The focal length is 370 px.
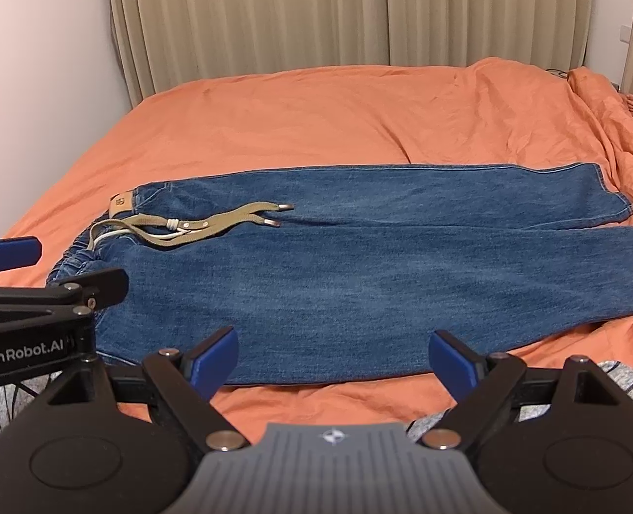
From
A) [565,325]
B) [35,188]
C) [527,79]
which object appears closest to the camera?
[565,325]

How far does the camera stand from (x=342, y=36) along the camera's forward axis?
1444 millimetres

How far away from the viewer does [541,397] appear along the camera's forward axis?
0.263ft

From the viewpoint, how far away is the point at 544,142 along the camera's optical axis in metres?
0.656

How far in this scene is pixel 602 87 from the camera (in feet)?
2.434

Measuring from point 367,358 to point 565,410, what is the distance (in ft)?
0.995

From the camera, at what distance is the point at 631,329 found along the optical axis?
309 mm

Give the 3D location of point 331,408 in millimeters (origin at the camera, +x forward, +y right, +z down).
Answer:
(320, 12, 140)

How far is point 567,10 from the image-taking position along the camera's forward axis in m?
1.200

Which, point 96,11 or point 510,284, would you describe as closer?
point 510,284

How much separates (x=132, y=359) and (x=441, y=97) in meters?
0.898

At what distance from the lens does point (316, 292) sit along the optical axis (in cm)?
42.2

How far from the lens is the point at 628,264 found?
1.254 ft

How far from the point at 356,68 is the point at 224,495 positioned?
124.7 centimetres

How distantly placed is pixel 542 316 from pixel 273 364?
0.300 m

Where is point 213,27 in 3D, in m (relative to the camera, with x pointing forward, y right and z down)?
(1.417, -0.498, -1.057)

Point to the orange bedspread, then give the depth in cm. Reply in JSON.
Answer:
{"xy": [291, 117], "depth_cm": 82.8}

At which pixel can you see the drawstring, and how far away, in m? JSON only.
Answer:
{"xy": [202, 223], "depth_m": 0.537}

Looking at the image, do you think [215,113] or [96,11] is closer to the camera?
[215,113]

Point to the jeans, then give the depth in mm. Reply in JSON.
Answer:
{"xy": [389, 269], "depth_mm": 437}
